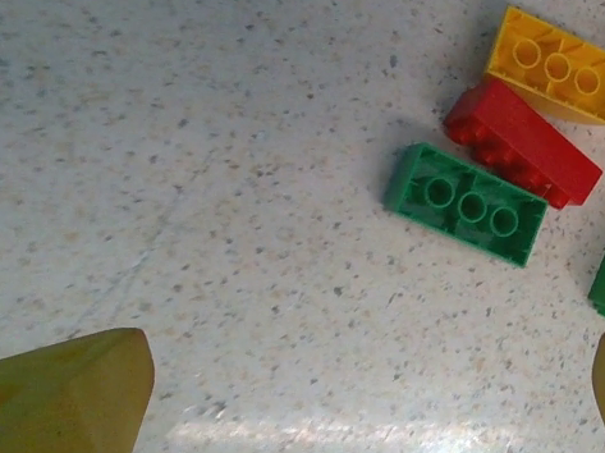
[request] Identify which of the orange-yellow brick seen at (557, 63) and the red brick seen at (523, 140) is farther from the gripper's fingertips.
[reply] the orange-yellow brick
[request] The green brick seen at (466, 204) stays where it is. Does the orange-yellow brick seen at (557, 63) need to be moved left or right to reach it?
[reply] left
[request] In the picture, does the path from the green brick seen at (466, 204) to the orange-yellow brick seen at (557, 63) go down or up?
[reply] up
